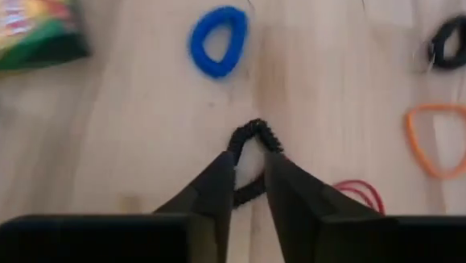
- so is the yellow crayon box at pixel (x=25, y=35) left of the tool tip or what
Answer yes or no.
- Yes
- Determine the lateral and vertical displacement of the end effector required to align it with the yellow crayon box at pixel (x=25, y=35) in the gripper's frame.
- Left 128 millimeters and up 50 millimeters
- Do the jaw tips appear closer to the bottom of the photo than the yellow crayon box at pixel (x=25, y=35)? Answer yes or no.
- Yes
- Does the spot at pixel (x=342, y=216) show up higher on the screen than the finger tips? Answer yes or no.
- No
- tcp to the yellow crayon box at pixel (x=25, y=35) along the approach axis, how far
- Around 62 millimeters
